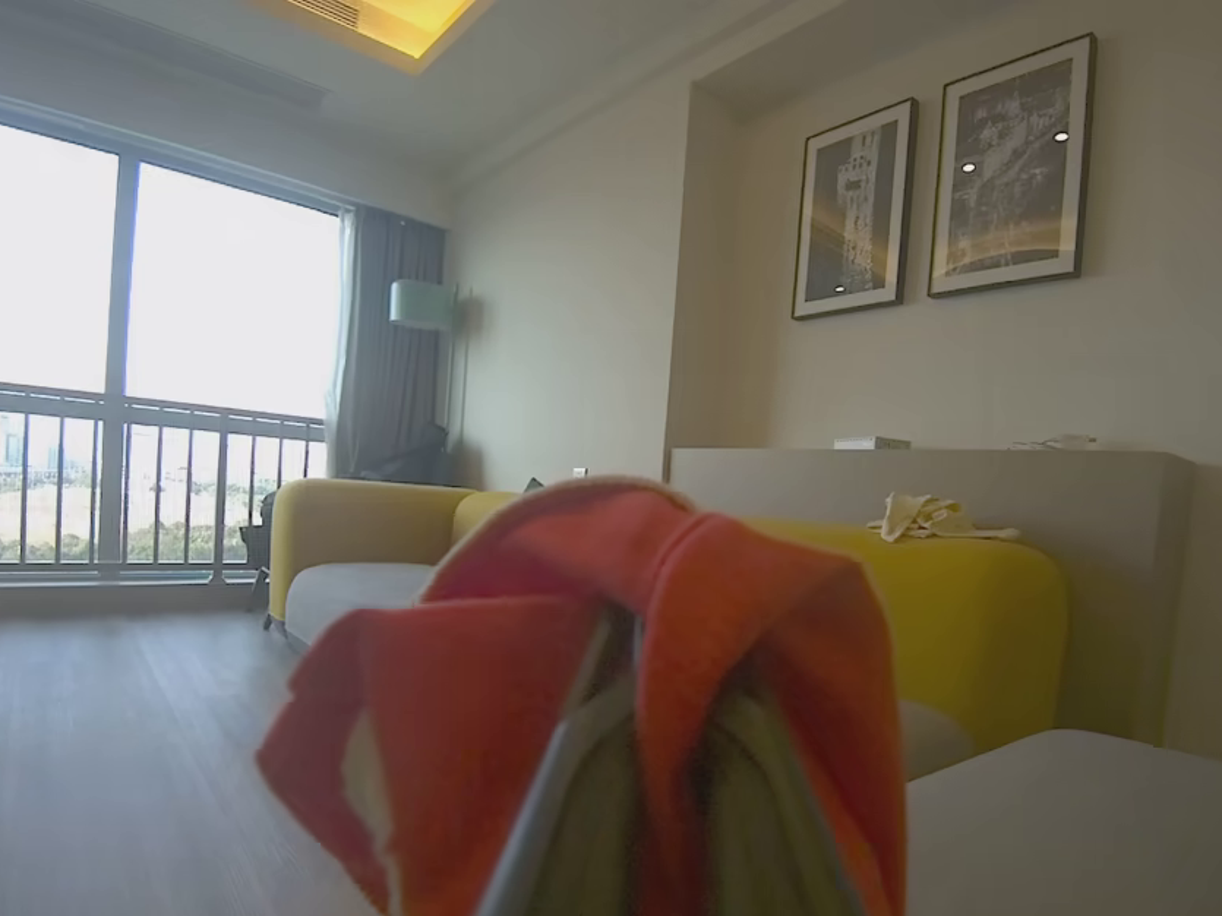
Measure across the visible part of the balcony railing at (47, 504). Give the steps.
Physical size ≈ 71.4 cm
Edge pixels: (40, 572), (59, 392)
Size in pixels = √((59 - 40)² + (572 - 392)²) = 181 px
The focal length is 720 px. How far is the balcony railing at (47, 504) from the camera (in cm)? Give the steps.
Depth = focal length × physical size / size in pixels = 720 × 71.4 / 181 = 284.0 cm
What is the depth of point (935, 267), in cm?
200.4
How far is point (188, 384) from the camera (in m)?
3.052
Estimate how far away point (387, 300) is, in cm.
338.3
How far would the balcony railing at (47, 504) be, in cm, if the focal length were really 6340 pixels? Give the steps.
Depth = focal length × physical size / size in pixels = 6340 × 71.4 / 181 = 2501.0 cm
